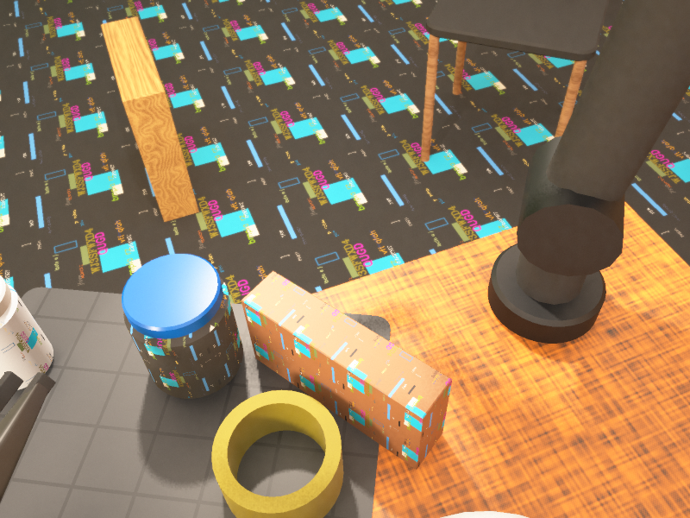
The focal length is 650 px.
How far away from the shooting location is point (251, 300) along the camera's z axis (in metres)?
0.537

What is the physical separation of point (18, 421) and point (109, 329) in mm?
227

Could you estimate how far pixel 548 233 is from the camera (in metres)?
0.514

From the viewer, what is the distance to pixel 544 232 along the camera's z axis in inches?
20.25

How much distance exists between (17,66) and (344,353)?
8.118 feet

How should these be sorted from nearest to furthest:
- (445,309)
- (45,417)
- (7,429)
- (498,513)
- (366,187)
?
(7,429) < (498,513) < (45,417) < (445,309) < (366,187)

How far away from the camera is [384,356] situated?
49.7 centimetres

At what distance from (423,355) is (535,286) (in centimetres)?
12.0

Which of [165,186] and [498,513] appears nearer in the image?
[498,513]

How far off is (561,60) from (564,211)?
6.929ft

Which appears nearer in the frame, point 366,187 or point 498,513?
point 498,513

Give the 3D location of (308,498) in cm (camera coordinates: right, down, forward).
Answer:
(-2.7, 17.4, 47.0)

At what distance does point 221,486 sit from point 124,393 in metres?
0.161

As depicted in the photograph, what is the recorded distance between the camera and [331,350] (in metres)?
0.502

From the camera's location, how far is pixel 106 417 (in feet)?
1.874

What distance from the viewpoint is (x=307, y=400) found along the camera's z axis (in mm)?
522

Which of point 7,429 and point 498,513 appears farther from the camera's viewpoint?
point 498,513

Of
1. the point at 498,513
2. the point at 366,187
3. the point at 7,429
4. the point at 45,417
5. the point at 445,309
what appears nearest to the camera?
the point at 7,429

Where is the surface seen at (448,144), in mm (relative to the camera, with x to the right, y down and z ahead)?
(336, -369, 2086)

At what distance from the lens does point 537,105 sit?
7.239 feet

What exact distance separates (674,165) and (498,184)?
55.0 cm

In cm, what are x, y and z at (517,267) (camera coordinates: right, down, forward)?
(16.4, 0.8, 61.4)

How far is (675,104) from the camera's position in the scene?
431 millimetres
